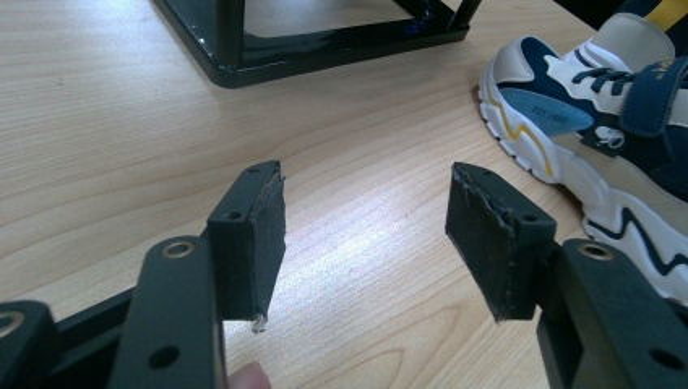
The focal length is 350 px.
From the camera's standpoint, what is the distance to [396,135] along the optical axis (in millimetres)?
239

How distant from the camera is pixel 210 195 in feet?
0.567

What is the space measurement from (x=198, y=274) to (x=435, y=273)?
0.464 ft

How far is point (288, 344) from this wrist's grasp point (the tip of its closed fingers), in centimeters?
7.5

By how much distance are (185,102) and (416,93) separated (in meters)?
0.167

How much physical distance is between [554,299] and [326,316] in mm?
101

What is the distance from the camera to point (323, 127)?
223mm

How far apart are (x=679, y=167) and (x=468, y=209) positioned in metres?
0.179

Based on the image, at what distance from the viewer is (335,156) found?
0.212 m

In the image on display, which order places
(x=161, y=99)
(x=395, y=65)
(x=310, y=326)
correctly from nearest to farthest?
(x=310, y=326), (x=161, y=99), (x=395, y=65)

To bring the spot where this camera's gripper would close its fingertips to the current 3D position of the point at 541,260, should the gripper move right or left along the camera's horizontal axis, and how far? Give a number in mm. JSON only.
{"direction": "right", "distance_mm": 34}

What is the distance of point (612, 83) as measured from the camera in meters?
0.229

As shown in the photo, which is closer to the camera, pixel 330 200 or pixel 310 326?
pixel 310 326

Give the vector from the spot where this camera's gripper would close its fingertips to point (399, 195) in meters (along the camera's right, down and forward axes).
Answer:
(0.023, -0.002, 0.096)

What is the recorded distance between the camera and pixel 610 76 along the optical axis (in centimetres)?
23.4

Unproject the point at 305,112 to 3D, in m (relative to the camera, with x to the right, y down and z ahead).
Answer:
(-0.024, -0.053, 0.227)

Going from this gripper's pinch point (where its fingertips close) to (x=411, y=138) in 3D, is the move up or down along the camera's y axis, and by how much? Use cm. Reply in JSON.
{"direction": "up", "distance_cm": 4.0}

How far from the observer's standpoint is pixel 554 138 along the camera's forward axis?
0.797 feet

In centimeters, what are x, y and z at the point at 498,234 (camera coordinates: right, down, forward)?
(3.7, 0.9, 8.3)

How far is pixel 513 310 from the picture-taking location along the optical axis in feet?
0.271

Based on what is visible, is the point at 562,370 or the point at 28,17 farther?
the point at 28,17

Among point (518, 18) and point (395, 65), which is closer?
point (395, 65)

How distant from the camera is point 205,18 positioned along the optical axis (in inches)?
9.20

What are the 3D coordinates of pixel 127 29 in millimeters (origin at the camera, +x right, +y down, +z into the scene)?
(-140, -107, 226)

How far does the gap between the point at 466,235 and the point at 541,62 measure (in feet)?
0.740

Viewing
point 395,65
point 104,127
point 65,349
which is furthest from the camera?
point 395,65

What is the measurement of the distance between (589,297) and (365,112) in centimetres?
20.2
